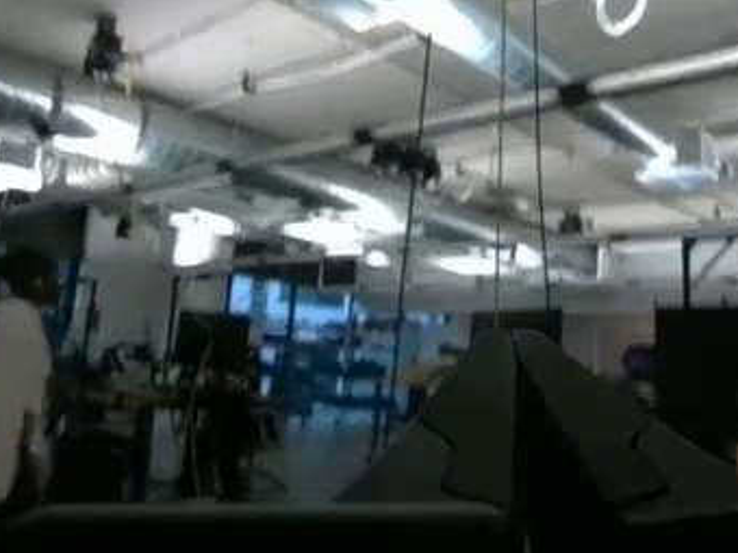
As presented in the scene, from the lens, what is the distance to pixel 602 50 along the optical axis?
367.9 centimetres

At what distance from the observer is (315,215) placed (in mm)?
6109

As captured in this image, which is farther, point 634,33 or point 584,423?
point 634,33

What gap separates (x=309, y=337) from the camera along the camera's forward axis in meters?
5.84

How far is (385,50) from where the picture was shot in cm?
414.1

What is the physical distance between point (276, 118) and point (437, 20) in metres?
2.40

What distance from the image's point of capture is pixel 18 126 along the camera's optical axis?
5.40m

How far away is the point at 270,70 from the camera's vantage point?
4.61 metres

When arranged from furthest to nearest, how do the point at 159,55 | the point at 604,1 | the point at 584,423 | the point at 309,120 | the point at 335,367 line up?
1. the point at 335,367
2. the point at 309,120
3. the point at 159,55
4. the point at 604,1
5. the point at 584,423

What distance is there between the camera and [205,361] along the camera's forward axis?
17.924 ft

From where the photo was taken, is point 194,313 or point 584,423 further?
point 194,313

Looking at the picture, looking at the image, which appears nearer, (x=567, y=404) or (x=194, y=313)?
(x=567, y=404)

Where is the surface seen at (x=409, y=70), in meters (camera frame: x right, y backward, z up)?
(0.253, -4.288, 1.267)

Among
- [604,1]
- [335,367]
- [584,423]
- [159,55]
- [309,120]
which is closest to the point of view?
[584,423]

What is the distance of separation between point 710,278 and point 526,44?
89.19 inches

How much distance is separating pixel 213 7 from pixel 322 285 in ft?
8.34

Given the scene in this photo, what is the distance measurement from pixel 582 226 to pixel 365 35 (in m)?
2.70

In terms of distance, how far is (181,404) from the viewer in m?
5.48

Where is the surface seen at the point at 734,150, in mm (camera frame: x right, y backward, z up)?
(2601, -4709, 891)

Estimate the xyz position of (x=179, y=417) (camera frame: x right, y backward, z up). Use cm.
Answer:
(-138.7, -552.6, -104.2)

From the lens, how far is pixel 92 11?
168.89 inches

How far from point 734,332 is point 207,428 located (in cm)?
368.8

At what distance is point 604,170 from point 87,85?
3.77m
